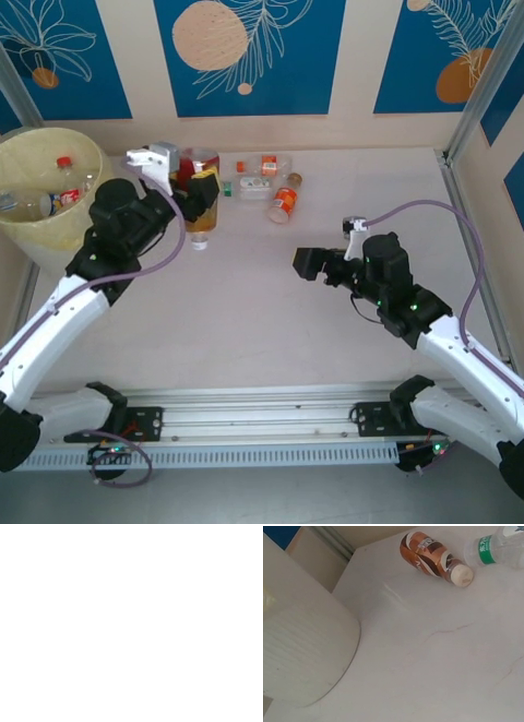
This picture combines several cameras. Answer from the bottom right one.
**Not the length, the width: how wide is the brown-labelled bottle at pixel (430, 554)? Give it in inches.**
about 2.1in

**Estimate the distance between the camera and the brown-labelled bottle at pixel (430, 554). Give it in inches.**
about 20.1in

